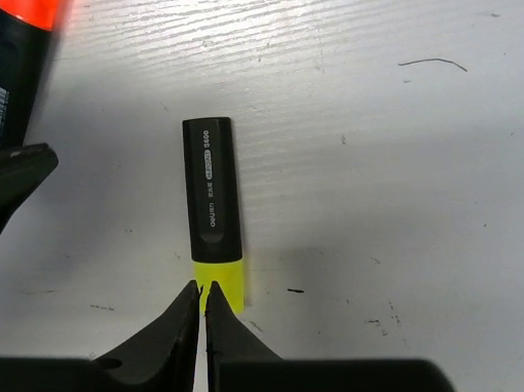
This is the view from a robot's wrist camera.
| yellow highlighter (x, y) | [213, 208] |
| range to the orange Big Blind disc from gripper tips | no orange Big Blind disc in view |
